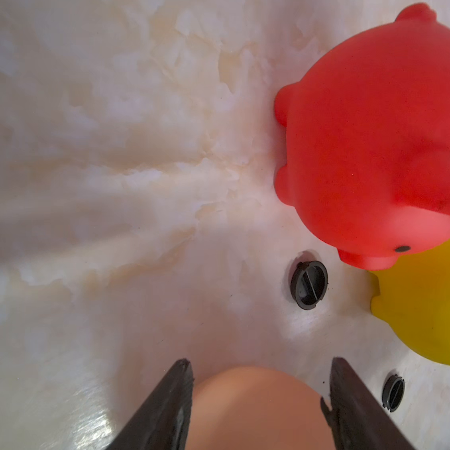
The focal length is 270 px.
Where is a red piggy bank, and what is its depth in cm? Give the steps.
Position in the image: (386, 178)
Edge pixels: (349, 39), (423, 250)
Apparent size = sqrt((423 - 349)**2 + (250 - 39)**2) = 224 px
True size ~ 10.6 cm
Depth = focal length * true size / apparent size = 270 * 10.6 / 224 = 12.8 cm
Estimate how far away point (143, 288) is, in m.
0.138
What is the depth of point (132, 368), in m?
0.139
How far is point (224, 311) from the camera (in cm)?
16.8
